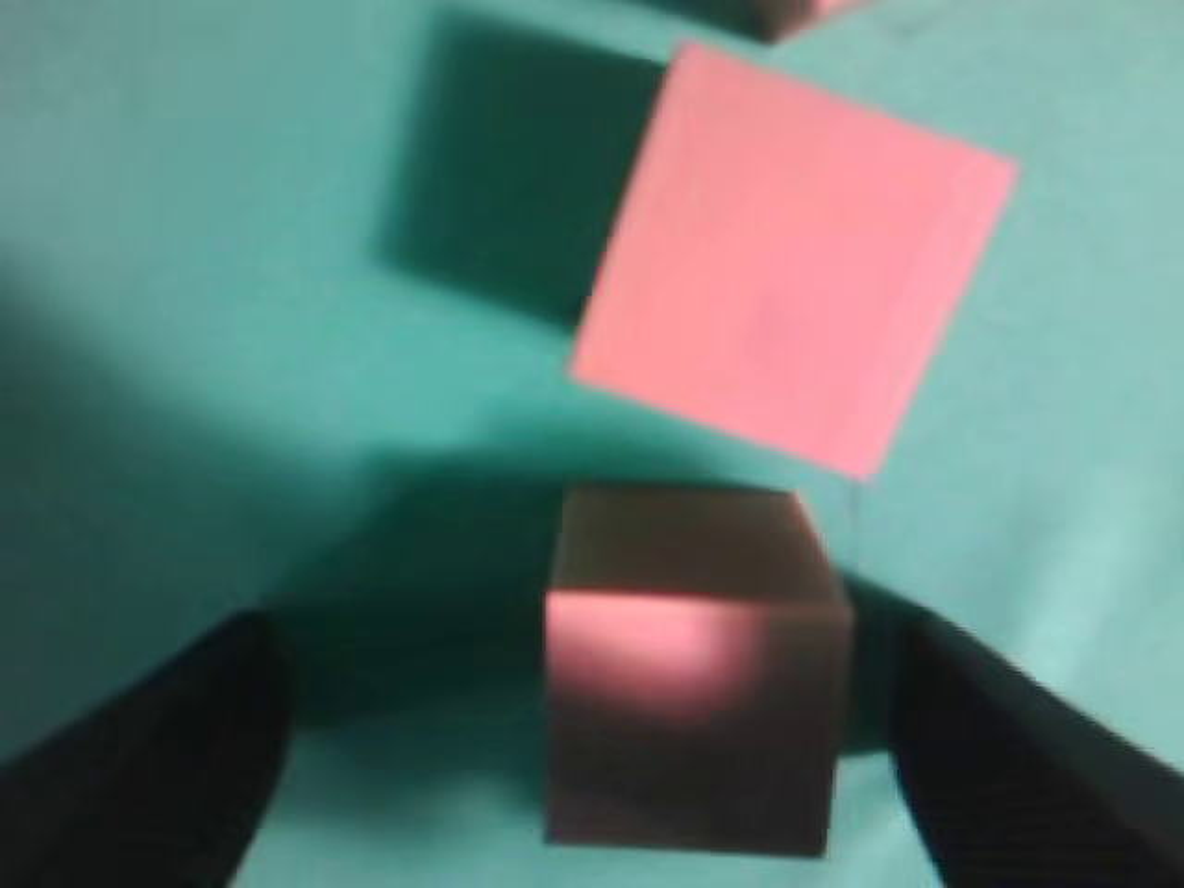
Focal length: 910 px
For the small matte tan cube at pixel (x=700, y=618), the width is 29 millimeters.
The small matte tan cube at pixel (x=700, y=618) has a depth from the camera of 88 millimeters.
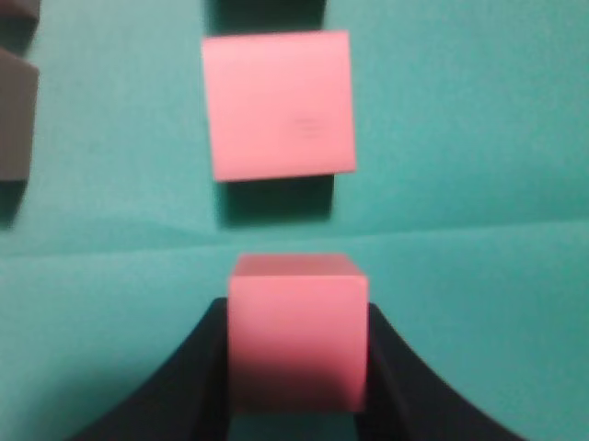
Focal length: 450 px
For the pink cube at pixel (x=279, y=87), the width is 29 millimeters.
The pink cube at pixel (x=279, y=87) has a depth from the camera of 89 millimeters.
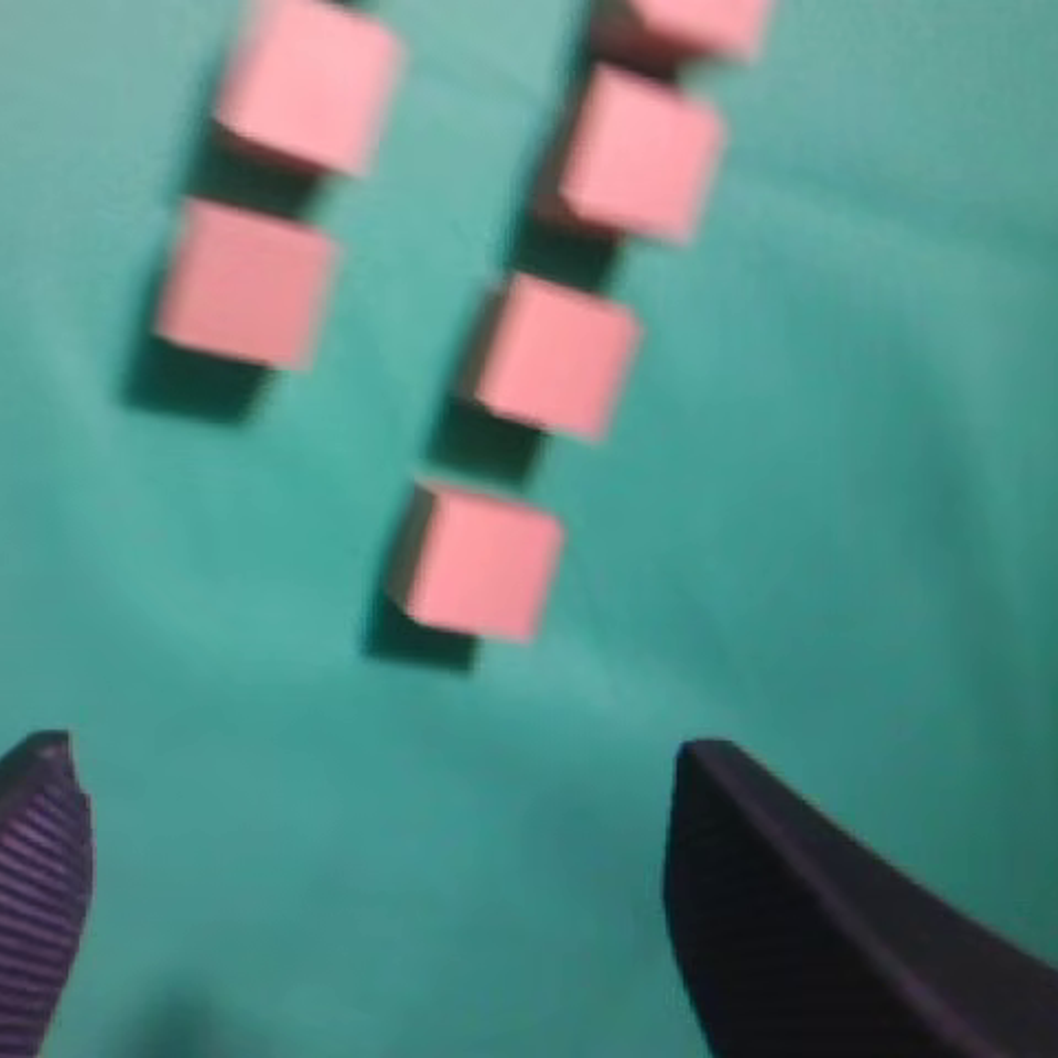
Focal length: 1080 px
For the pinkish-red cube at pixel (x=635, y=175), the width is 34 millimeters.
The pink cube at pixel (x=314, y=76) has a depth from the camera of 228 millimeters.
